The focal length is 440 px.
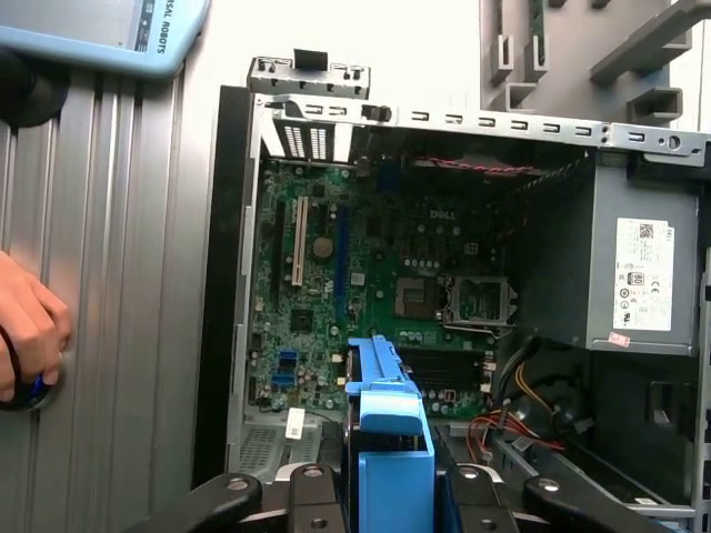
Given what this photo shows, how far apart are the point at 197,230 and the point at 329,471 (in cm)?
38.2

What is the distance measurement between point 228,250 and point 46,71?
0.326 m

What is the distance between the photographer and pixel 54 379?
411 mm

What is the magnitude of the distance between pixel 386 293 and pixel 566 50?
1.062 feet

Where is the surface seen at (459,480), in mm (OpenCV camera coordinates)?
(26, 51, 108)

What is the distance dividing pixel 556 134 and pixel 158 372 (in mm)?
415

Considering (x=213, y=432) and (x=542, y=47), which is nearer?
(x=213, y=432)

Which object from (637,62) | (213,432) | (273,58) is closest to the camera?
(213,432)

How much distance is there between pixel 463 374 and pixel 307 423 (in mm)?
161

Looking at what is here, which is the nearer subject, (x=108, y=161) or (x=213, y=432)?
(x=213, y=432)

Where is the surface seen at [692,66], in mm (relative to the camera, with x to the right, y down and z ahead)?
(372, -228, 480)

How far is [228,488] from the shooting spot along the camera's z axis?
0.101m

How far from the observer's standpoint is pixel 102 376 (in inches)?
17.30

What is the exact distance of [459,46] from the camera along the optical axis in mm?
464

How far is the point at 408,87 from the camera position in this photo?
0.460m

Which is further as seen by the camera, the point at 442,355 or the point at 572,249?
the point at 442,355

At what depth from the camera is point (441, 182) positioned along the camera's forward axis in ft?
1.218

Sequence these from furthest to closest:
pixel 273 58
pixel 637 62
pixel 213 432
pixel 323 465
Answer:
pixel 637 62
pixel 273 58
pixel 213 432
pixel 323 465

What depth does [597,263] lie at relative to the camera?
306mm

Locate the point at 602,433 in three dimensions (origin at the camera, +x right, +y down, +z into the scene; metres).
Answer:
(0.247, 0.161, 0.435)

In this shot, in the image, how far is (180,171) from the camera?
445 millimetres

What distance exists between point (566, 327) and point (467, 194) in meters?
0.170

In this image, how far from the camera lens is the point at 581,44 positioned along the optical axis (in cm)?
46.4
